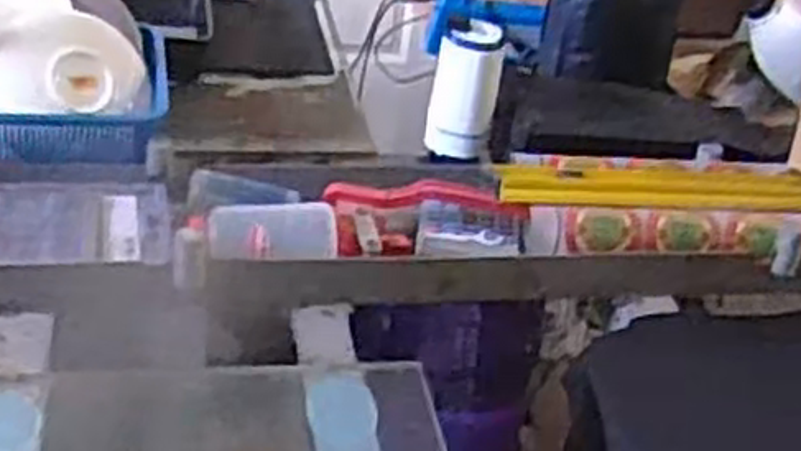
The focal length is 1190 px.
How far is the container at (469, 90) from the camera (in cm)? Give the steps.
Opposite edges: (478, 19), (452, 159)
Actual size ≈ 14.3 cm
Size in the image = sqrt((478 - 452)^2 + (159 - 19)^2) = 142 px
Distance from the camera = focal length * actual size / size in the image = 1190 * 14.3 / 142 = 119.8 cm
